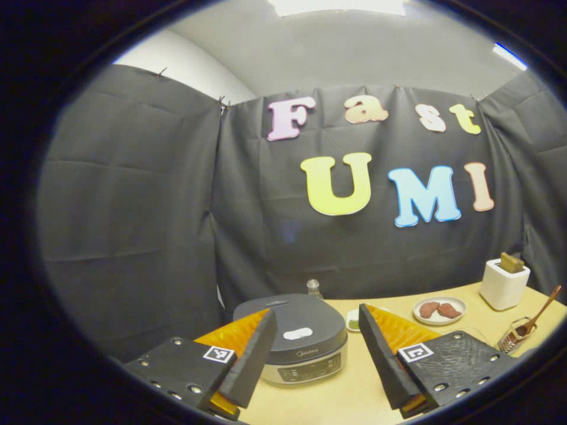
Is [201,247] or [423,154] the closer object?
[423,154]

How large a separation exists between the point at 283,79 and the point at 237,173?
2320mm

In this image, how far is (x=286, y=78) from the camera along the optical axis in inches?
85.05

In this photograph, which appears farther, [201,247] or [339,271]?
[201,247]

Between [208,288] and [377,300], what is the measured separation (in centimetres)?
87.1

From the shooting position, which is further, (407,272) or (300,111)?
(300,111)

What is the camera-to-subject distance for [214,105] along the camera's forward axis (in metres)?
1.166

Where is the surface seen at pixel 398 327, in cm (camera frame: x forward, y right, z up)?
(8.7, 7.3, -9.0)

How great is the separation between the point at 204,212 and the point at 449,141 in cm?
149.5

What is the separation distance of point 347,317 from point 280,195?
71.8 centimetres

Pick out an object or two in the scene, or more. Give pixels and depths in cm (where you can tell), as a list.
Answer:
- desk (352, 383)
- pale release button (297, 334): 28.4 cm

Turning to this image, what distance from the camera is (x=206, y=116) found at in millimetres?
1096

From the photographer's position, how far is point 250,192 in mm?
1027

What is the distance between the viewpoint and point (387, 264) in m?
0.761

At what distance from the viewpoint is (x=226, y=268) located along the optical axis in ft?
3.363

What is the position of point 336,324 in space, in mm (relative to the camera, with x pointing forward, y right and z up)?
(296, 93, -250)

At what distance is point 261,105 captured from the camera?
1153 millimetres

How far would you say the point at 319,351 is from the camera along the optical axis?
0.795 feet
